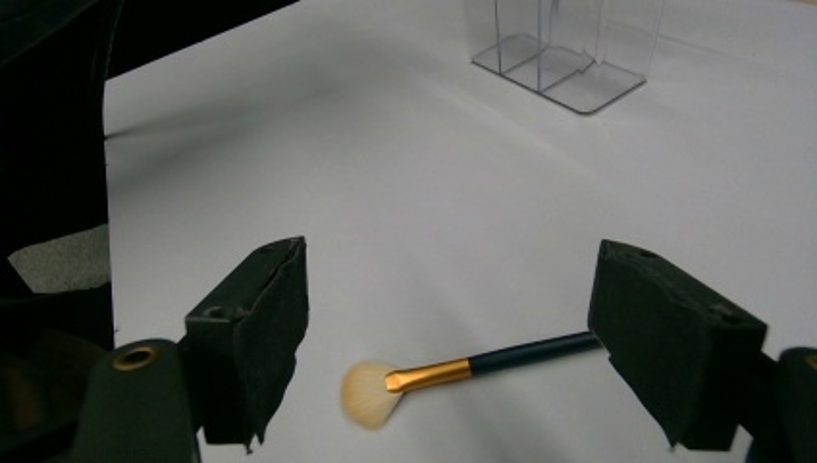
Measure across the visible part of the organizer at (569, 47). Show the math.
Physical span ≈ 12.7 cm
Edges: (473, 56), (652, 56)
Span in the image = 652 - 473 = 179 px
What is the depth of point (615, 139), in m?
0.247
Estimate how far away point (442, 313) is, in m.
0.196
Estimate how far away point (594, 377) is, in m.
0.161
